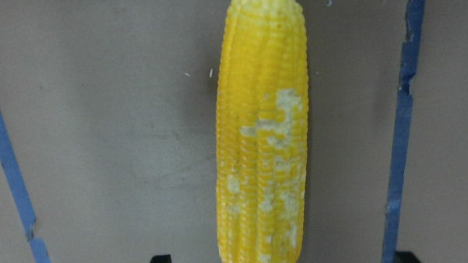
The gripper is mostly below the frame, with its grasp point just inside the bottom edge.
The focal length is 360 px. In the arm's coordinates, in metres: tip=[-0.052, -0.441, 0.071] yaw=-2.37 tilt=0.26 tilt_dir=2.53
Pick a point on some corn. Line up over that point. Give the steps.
Corn: at (262, 102)
Spot straight below the gripper: (273, 227)
Gap right in the image: about -0.004 m
Gap up in the image: about 0.066 m
Image right, in the arm's axes = (cos(yaw), sin(yaw)) = (cos(-2.37), sin(-2.37)) = (-0.717, -0.697)
Image up, in the arm's axes = (-sin(yaw), cos(yaw)) = (0.697, -0.717)
Move = gap right * image right + gap up * image up = -0.004 * (-0.717, -0.697) + 0.066 * (0.697, -0.717) = (0.049, -0.045) m
New position = tip + move = (-0.052, -0.441) + (0.049, -0.045) = (-0.003, -0.486) m
Distance to move = sqrt(0.049^2 + (-0.045)^2) = 0.067 m
Lined up before moving (within 0.02 m)? 0.067 >= 0.02, so no
